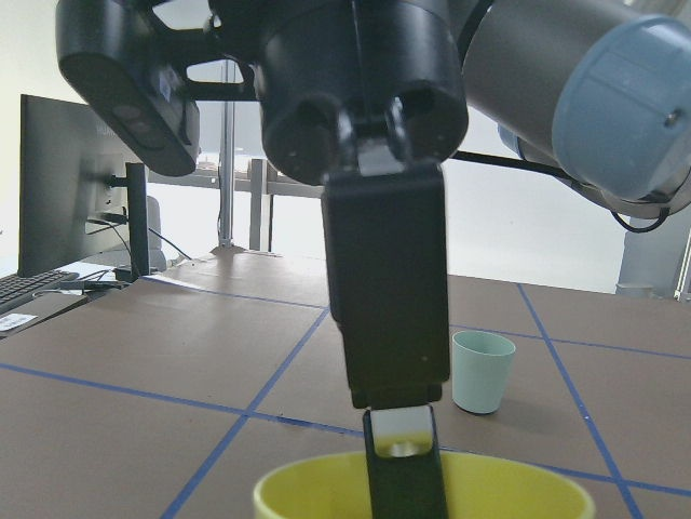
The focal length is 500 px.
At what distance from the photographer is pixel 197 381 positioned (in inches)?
25.28

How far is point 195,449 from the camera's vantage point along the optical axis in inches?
19.85

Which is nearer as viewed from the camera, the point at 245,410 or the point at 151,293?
the point at 245,410

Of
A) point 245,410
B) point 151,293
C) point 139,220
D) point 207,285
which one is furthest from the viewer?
point 139,220

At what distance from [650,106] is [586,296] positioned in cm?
110.1

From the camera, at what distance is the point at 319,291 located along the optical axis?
1060 mm

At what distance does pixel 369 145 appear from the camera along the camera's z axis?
0.461ft

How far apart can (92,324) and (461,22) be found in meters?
0.736

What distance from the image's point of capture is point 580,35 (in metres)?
0.229

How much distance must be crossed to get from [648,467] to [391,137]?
22.22 inches

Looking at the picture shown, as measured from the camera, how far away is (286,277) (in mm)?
1152

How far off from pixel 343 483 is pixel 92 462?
15.38 inches

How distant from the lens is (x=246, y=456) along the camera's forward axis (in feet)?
1.637

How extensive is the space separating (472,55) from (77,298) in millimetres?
970

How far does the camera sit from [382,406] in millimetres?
150

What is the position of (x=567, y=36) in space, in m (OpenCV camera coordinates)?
(0.103, -0.105, 0.232)

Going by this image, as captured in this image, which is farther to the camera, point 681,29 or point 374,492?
point 681,29

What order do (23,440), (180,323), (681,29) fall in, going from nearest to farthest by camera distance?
(681,29)
(23,440)
(180,323)

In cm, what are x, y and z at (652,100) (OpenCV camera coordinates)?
(12.9, -6.8, 20.9)

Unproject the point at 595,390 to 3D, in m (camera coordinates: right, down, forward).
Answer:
(0.354, 0.183, 0.708)

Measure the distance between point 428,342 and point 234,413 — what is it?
0.490 m

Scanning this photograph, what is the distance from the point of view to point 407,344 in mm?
134

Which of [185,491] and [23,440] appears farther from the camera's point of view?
[23,440]
